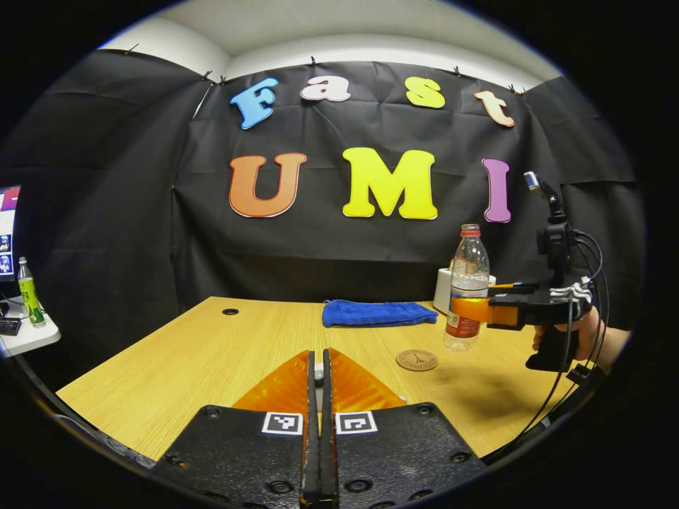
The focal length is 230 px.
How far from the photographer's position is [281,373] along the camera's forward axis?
110 millimetres

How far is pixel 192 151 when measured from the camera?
75.7cm

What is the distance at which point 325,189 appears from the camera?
2.622ft

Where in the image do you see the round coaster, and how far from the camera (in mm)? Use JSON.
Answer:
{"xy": [416, 360], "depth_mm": 400}

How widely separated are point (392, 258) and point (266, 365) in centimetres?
56.5

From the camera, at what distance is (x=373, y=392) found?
9.1cm

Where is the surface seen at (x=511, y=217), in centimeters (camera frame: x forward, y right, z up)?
(71.1, 70.1, 17.4)

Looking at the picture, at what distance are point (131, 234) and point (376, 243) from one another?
0.912 metres

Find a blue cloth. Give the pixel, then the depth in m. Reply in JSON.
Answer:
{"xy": [378, 312], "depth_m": 0.633}

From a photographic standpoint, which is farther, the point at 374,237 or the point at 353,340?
the point at 374,237

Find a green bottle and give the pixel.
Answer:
[29, 290]

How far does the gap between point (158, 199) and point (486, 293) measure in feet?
3.491

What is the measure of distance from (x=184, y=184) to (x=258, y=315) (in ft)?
2.314

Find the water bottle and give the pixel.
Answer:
(467, 290)

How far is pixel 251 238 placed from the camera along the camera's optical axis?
2.568ft

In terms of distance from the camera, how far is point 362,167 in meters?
0.785

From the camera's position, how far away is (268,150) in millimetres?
815

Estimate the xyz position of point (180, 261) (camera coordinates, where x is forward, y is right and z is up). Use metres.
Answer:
(0.774, -0.663, -0.028)

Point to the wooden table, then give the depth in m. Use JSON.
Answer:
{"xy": [209, 353], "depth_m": 0.369}

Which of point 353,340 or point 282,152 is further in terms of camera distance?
point 282,152

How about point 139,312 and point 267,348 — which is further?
point 139,312

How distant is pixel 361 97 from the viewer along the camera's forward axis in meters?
0.795
